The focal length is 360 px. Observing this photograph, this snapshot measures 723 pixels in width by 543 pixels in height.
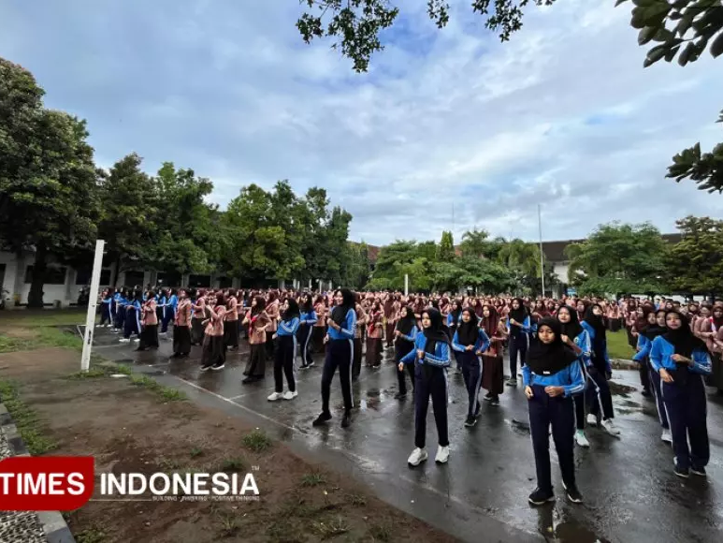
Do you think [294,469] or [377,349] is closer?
[294,469]

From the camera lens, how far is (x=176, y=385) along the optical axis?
7.22m

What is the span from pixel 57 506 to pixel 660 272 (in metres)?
31.5

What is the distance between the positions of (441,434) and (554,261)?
157 ft

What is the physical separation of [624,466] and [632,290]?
78.8ft

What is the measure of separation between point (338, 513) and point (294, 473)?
0.83m

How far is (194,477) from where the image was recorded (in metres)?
3.60

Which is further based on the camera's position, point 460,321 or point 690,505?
point 460,321

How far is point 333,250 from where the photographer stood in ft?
112

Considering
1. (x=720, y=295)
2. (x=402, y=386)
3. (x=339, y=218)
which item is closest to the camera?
(x=402, y=386)

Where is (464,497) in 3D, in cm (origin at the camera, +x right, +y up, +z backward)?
(99, -218, -348)

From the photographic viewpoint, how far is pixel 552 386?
3.46m

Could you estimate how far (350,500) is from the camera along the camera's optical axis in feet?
10.9

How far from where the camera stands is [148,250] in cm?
2329

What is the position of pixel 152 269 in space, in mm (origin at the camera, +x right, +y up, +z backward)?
(-14838, 160, -25080)

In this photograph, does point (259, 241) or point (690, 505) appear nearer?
point (690, 505)

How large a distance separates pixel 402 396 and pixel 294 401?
2014 millimetres

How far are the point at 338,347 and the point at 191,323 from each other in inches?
298

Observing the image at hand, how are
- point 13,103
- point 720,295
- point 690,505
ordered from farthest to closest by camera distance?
point 720,295
point 13,103
point 690,505

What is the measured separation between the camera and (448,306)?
12126 millimetres

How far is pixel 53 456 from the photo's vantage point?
12.7 ft

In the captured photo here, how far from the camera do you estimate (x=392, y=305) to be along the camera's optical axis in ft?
40.4

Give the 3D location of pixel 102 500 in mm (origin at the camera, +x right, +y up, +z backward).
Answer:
(-2386, -2104, -3237)
